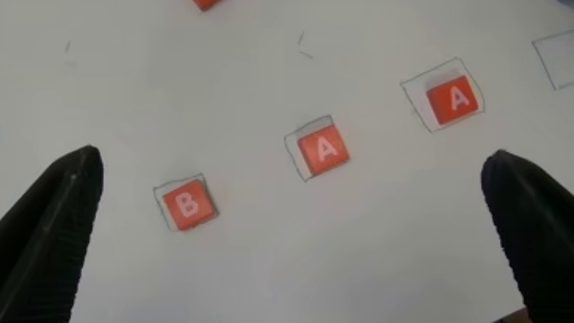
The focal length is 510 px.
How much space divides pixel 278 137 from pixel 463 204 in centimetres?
16.0

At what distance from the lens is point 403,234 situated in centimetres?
41.1

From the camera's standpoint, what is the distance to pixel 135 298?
373mm

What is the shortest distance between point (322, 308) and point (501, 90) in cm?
23.5

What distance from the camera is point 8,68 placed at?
14.98 inches

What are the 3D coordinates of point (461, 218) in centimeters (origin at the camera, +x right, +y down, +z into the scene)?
(14.1, 4.7, 42.0)

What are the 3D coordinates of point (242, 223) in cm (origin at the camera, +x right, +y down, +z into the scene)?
(-3.5, 4.8, 39.2)

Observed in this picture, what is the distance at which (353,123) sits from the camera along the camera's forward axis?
416 millimetres

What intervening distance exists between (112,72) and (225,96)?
91 mm

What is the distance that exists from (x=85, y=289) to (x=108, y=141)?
0.373 feet

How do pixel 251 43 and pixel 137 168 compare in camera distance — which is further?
pixel 251 43

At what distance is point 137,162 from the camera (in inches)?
15.20

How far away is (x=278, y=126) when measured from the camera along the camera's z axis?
40.6 centimetres

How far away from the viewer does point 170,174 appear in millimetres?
389

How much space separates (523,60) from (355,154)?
0.168 metres

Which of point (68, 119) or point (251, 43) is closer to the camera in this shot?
point (68, 119)

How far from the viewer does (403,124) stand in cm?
42.2

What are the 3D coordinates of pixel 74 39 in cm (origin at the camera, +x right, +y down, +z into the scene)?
(-16.8, -9.6, 39.1)

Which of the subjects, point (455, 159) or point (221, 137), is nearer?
point (221, 137)

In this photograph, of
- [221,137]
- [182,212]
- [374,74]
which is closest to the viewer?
[182,212]

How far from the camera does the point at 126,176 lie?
0.383 meters

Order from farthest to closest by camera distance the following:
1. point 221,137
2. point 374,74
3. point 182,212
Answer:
point 374,74, point 221,137, point 182,212
